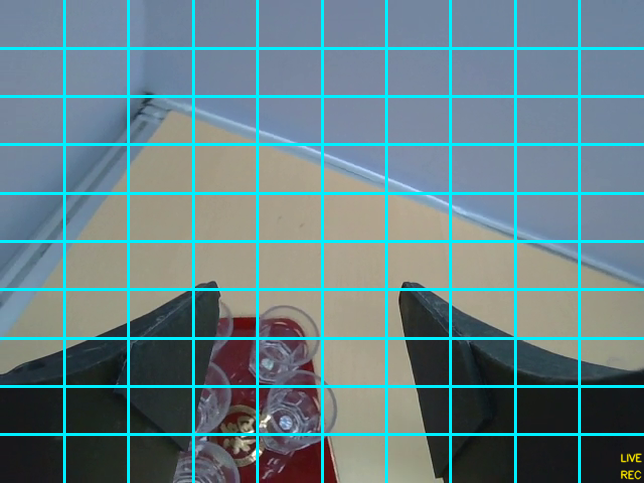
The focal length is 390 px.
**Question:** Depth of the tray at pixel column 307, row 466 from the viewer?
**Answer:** 0.373 m

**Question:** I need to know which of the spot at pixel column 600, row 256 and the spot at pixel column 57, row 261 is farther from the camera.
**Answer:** The spot at pixel column 600, row 256

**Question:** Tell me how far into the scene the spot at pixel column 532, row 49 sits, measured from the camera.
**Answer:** 0.554 m

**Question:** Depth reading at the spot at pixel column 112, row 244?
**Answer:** 0.453 m

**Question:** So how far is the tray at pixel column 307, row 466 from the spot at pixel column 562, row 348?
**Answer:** 0.469 m

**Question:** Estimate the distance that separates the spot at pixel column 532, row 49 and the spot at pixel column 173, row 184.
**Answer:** 0.542 m

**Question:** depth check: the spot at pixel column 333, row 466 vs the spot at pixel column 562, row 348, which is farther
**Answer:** The spot at pixel column 562, row 348

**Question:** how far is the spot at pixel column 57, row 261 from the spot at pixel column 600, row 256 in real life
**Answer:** 0.977 m

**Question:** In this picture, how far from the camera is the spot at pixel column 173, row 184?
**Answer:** 0.543 m

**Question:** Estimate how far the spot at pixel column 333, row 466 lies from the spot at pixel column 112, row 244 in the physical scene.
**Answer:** 0.341 m

